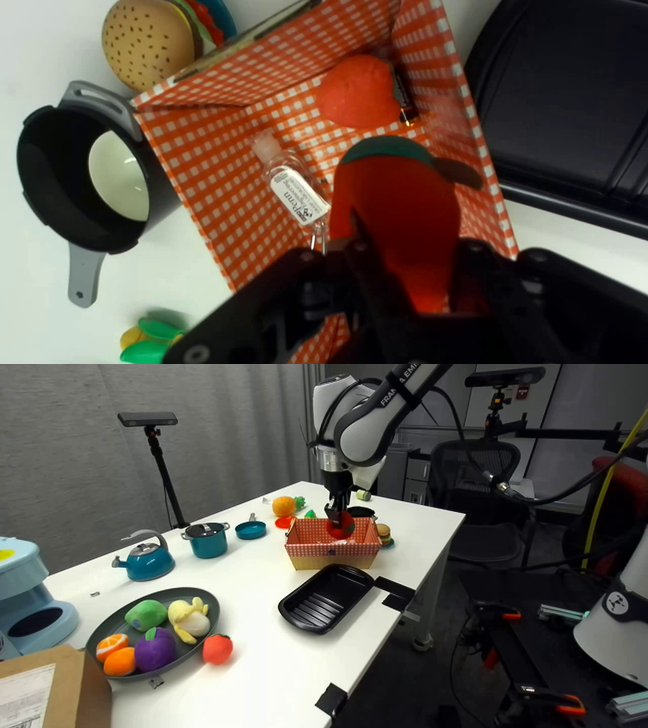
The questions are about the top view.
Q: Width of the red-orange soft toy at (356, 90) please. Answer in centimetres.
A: 5.0 cm
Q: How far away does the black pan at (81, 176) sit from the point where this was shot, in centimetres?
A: 32.8 cm
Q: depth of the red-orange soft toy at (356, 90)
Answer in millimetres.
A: 229 mm
